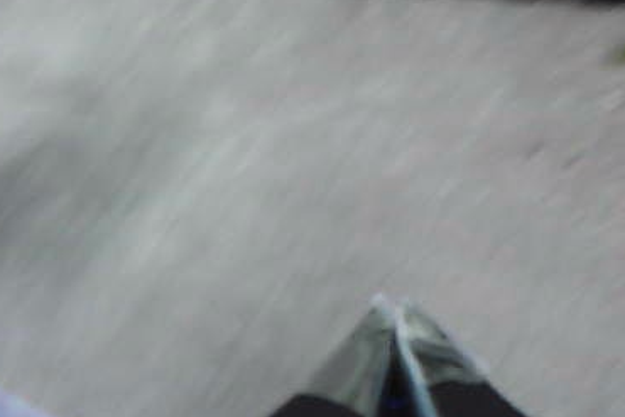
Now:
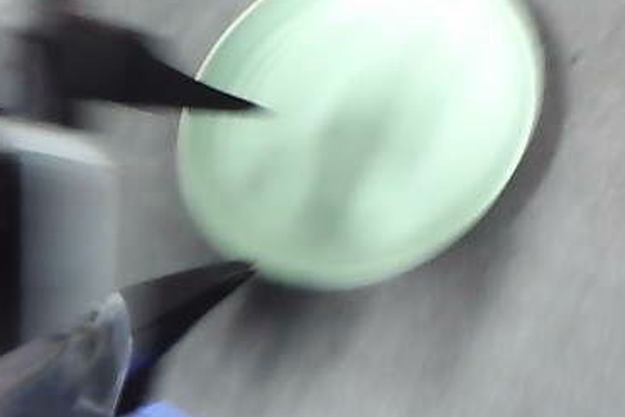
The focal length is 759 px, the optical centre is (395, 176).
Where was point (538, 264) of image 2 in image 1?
[559, 354]
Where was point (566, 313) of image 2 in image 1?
[592, 400]
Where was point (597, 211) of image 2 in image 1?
[610, 300]
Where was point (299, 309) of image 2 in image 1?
hidden
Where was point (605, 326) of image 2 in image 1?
out of view
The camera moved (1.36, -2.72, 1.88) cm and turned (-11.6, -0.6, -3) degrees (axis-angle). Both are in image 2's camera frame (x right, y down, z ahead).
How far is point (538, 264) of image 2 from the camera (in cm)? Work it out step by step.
In image 1: (559, 354)
Lens distortion: small
Corrected for the turn = (559, 354) rotated by (11.6, 0.6, 3) degrees = (557, 206)
Parallax in y = 206 − 264 = -58 px
Pixels from centre = 206 − 176 = 30 px
Depth = (focal length × move down − pixels from centre × move ahead) / parallax = (759 × (-2.72) − 30 × 1.88) / (-58) = (-2064.48 − 56.4) / (-58) = -2120.88 / (-58) = 36.6 cm
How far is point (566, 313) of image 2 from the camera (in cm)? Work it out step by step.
In image 1: (592, 400)
Lens distortion: small
Corrected for the turn = (592, 400) rotated by (11.6, 0.6, 3) degrees = (585, 250)
Parallax in y = 250 − 313 = -63 px
Pixels from centre = 250 − 176 = 74 px
Depth = (focal length × move down − pixels from centre × move ahead) / parallax = (759 × (-2.72) − 74 × 1.88) / (-63) = (-2064.48 − 139.12) / (-63) = -2203.6 / (-63) = 35.0 cm
